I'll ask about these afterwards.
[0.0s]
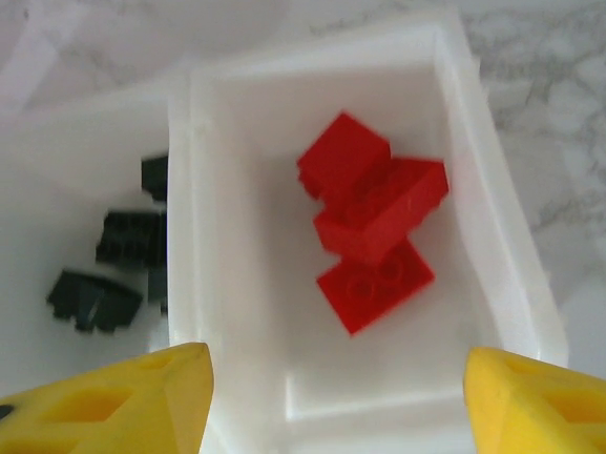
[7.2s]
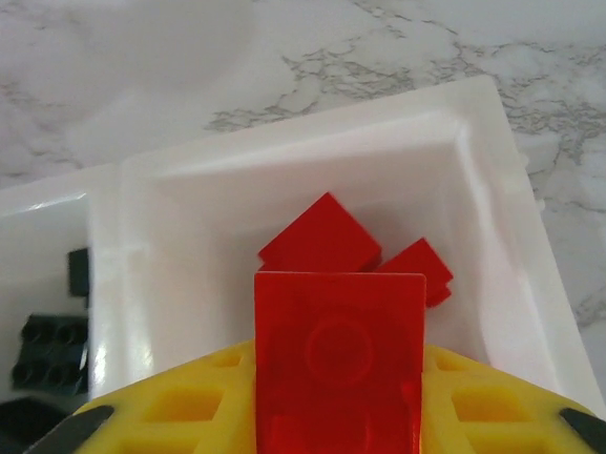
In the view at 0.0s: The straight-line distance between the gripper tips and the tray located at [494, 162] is 9.5 centimetres.
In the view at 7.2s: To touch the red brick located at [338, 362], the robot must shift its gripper 0.0 centimetres right, 1.6 centimetres up and 1.5 centimetres back.
